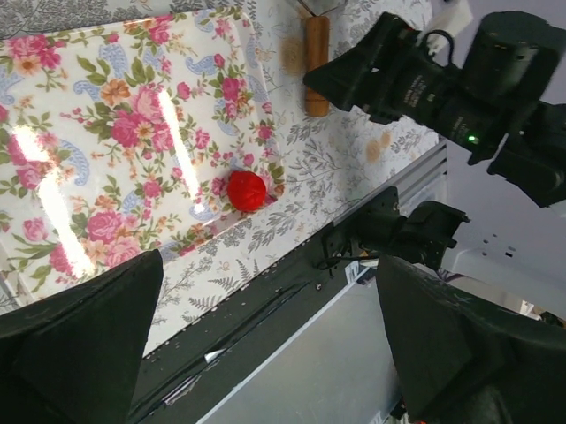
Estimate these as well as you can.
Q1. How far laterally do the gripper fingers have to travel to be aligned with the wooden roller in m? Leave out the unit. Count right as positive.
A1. 0.055

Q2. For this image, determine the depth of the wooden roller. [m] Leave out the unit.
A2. 0.459

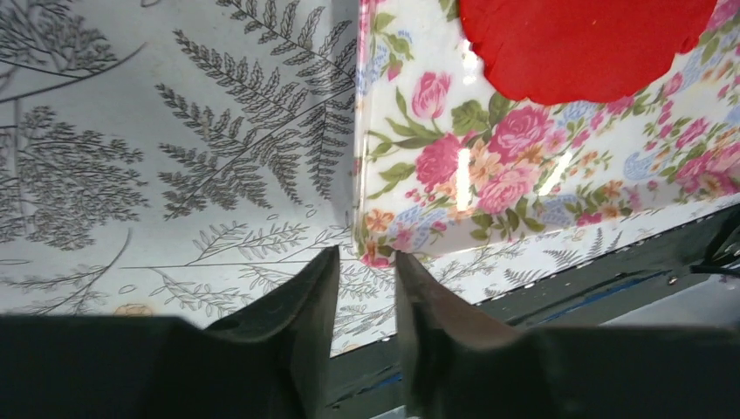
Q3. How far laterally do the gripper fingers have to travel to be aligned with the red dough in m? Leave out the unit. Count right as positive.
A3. 0.080

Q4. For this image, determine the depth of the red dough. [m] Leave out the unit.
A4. 0.149

